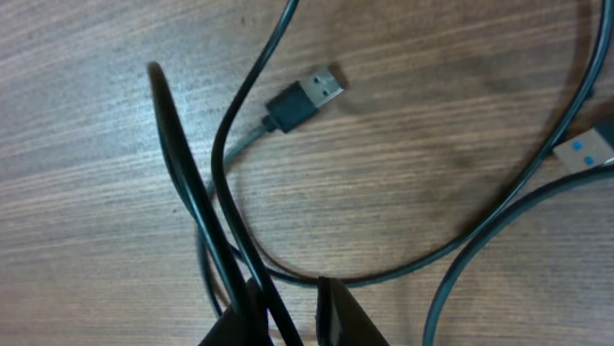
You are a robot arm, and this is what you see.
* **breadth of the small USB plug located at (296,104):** 1.6 cm.
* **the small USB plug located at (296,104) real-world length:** 3.6 cm.
